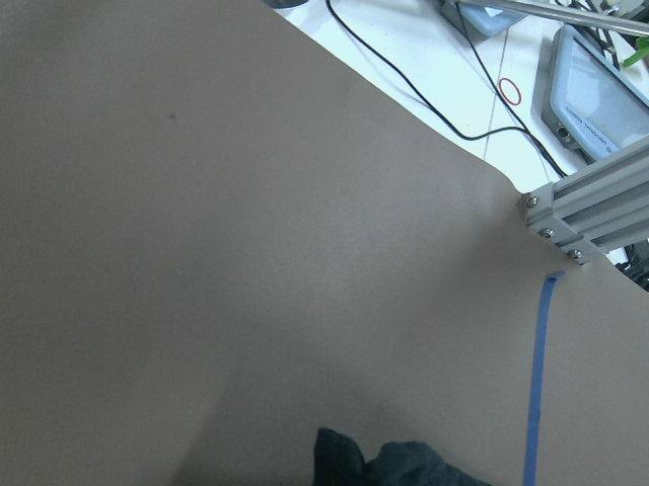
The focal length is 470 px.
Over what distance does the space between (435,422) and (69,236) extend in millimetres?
208

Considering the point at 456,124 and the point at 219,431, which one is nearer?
the point at 219,431

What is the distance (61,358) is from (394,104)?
0.856ft

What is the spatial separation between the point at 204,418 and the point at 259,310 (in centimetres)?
5.6

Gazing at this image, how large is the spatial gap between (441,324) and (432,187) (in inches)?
3.80

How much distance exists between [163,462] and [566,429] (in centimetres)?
25.6

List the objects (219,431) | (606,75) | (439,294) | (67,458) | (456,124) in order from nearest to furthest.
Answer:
(67,458) → (219,431) → (439,294) → (456,124) → (606,75)

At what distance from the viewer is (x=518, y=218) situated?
0.359 metres

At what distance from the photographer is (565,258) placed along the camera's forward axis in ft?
1.216

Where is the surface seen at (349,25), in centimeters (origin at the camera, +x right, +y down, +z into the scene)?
(2.7, -24.0, 51.3)

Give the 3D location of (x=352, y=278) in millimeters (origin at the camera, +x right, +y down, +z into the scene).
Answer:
(16, 19, 268)

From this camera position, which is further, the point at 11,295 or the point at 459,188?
the point at 459,188

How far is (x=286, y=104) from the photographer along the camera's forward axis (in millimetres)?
288

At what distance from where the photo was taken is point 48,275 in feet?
0.636

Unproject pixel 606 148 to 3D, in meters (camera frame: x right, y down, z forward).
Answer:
(0.387, -0.134, 0.645)

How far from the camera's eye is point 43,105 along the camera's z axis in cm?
21.6

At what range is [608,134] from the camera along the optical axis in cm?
66.8

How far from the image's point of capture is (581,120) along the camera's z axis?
63.9 cm

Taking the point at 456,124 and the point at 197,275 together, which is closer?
the point at 197,275

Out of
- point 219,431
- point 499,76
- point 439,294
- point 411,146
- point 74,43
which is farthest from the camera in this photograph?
point 499,76

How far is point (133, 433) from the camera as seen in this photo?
18.9cm

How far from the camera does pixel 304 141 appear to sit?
0.937 feet

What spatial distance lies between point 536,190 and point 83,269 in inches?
12.42
